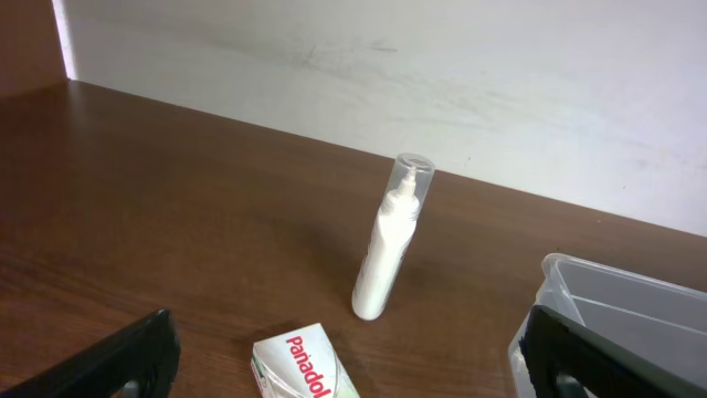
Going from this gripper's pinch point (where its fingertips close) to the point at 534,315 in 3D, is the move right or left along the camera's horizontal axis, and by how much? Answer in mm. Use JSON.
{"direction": "right", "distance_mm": 47}

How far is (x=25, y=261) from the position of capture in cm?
28.8

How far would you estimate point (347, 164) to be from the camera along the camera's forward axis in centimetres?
57.4

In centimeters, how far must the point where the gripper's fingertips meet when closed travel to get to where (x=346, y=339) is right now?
21.1

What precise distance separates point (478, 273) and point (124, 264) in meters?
0.353

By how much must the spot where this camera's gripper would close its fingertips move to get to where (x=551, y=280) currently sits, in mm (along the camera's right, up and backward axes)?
(145, -25, -166)

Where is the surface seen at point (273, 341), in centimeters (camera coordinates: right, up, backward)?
(-5.5, -9.5, -24.2)

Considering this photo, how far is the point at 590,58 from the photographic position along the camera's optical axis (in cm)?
52.1

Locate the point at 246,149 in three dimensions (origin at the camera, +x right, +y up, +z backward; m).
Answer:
(-0.164, 0.075, -0.542)

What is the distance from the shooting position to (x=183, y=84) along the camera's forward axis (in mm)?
619

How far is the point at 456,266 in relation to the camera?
0.406m

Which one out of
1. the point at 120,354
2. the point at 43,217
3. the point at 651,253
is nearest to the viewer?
the point at 120,354

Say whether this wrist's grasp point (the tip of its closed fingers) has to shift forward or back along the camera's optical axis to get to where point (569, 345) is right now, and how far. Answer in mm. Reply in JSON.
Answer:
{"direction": "back", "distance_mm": 19}

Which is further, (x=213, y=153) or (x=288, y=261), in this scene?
(x=213, y=153)

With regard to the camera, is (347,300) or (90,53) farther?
(90,53)

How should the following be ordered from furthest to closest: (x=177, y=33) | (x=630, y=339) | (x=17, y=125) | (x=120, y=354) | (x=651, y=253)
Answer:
(x=177, y=33), (x=651, y=253), (x=17, y=125), (x=630, y=339), (x=120, y=354)

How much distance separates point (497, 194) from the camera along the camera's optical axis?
603mm

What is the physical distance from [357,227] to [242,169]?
0.183 m

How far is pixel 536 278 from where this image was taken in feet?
1.378

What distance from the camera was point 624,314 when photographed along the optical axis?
11.13 inches

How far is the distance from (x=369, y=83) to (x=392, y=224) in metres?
0.378

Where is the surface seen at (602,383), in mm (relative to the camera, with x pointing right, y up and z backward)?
(47, -35, -67)

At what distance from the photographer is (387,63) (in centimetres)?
56.2

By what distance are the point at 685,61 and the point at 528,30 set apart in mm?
226

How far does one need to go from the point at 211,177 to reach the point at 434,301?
1.015ft

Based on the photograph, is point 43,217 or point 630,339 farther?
point 43,217

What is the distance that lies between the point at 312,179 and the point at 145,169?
20.9 centimetres
